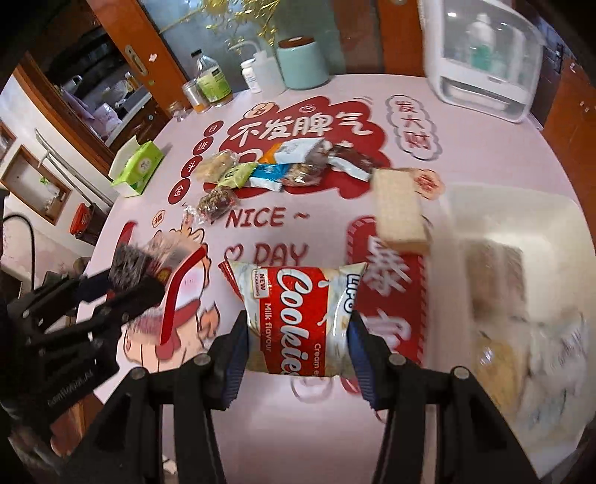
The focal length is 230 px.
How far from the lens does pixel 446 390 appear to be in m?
0.061

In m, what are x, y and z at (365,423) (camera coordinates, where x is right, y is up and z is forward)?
(0.069, -0.172, 0.181)

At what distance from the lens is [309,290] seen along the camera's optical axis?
10.9 cm

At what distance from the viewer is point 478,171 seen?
25.7 cm

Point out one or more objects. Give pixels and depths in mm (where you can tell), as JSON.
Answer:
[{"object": "cookie bag", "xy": [298, 317], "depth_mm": 108}, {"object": "white bin", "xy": [522, 231]}, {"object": "wafer block", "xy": [399, 209], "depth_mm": 255}]

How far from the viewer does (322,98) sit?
416 millimetres

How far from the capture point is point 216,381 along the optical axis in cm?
6.7

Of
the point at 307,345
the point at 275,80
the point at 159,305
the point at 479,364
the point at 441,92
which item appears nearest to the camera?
the point at 307,345

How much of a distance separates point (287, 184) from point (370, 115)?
0.230 meters

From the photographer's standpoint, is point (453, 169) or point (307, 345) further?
point (453, 169)

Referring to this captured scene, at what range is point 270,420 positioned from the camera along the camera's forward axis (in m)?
0.204

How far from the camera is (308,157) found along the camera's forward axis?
272 mm

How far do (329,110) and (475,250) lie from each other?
373 millimetres

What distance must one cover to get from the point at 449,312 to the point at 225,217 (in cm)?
32.6

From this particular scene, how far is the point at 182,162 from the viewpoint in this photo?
17.41 inches

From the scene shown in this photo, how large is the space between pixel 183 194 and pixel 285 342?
38.9cm

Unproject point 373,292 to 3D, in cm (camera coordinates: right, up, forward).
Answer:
(8.2, -3.9, 23.7)
